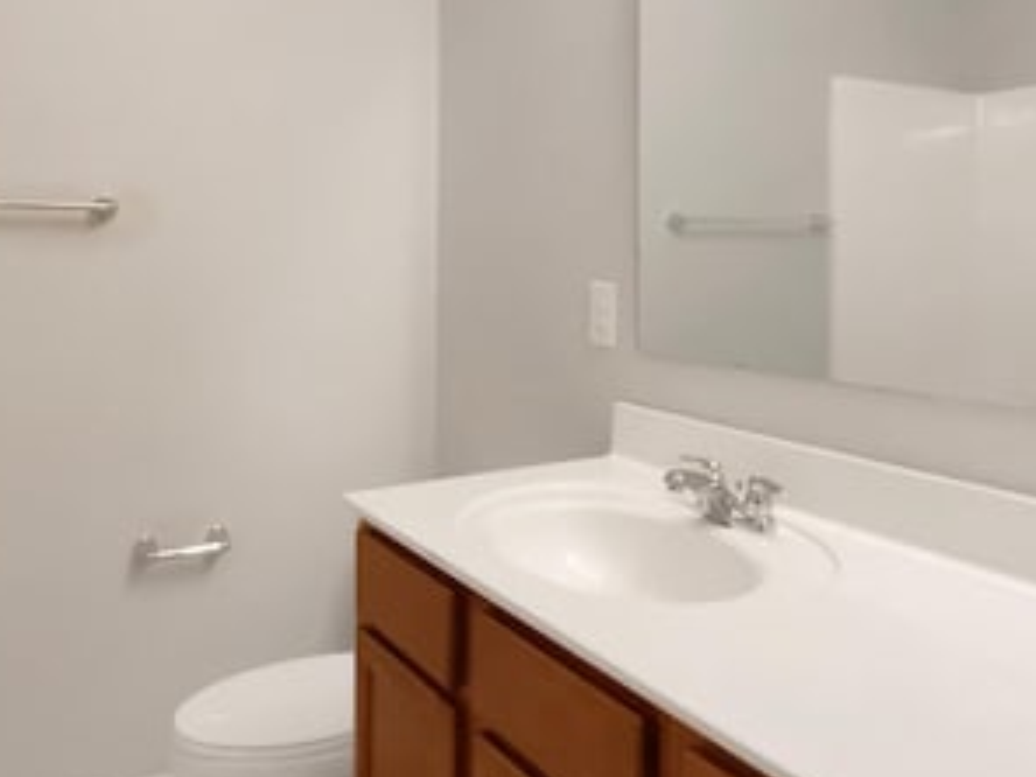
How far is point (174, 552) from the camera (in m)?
2.080
